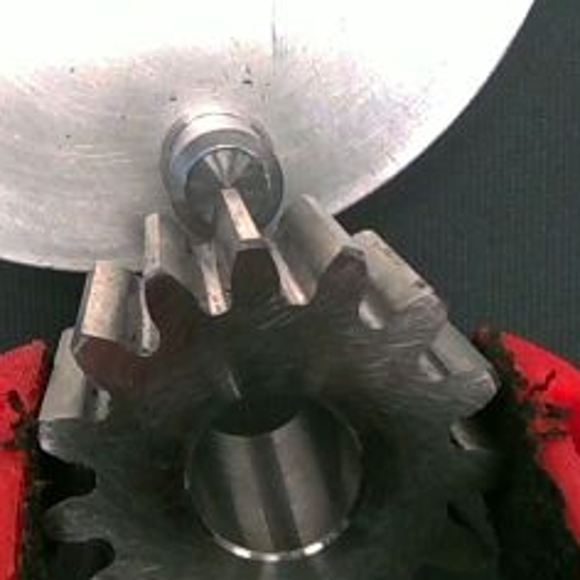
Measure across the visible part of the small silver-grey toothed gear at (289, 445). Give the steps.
Physical size ~ 4.0 cm
Edge pixels: (43, 417), (495, 469)
Size in the image = sqrt((495 - 43)**2 + (469 - 417)**2) = 455 px
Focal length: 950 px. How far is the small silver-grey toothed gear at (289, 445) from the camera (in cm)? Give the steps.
Distance from the camera = focal length * physical size / size in the image = 950 * 4.0 / 455 = 8.4 cm
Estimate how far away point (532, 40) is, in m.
0.144
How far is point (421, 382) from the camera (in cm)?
8.1
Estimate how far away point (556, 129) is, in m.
0.146
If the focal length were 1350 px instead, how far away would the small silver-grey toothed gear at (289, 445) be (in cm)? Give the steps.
Distance from the camera = focal length * physical size / size in the image = 1350 * 4.0 / 455 = 11.9 cm
